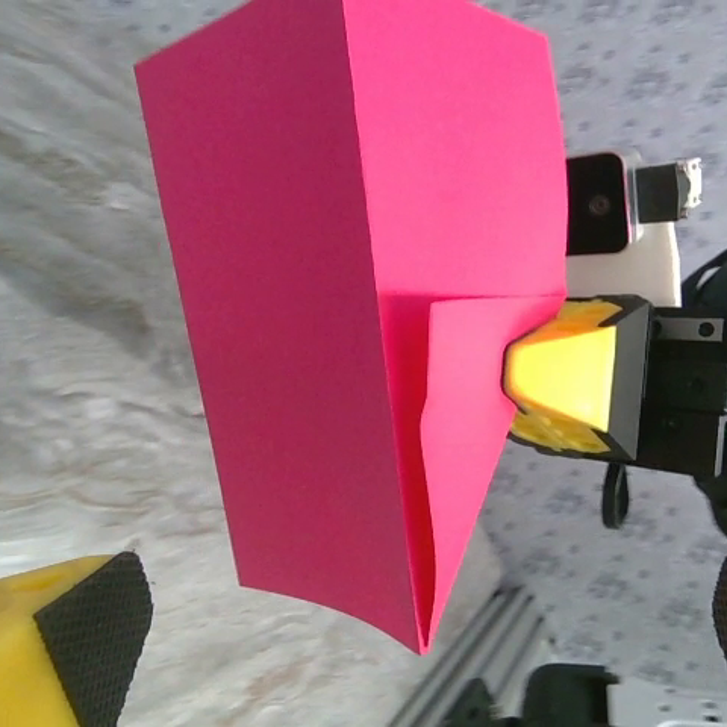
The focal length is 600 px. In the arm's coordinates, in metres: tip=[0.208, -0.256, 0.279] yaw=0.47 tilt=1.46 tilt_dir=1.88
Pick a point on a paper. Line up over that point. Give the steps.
Paper: pixel (362, 177)
Going straight down, the gripper lands: left of the image
Error right in the image ≈ -0.036 m, after correcting for the viewing angle (in raw pixels, the point is right of the landing spot)
Error up in the image ≈ 0.092 m
Image right, in the arm's axes = (cos(yaw), sin(yaw)) = (cos(0.47), sin(0.47)) = (0.892, 0.453)
Image up, in the arm's axes = (-sin(yaw), cos(yaw)) = (-0.453, 0.892)
Move = error right × image right + error up × image up = -0.036 × (0.892, 0.453) + 0.092 × (-0.453, 0.892) = (-0.074, 0.066) m
Goal = tip + move = (0.208, -0.256) + (-0.074, 0.066) = (0.134, -0.190) m
Length of the move = √((-0.074)² + 0.066²) = 0.099 m
Lined up to begin with (within 0.02 m)? 0.099 ≥ 0.02, so no
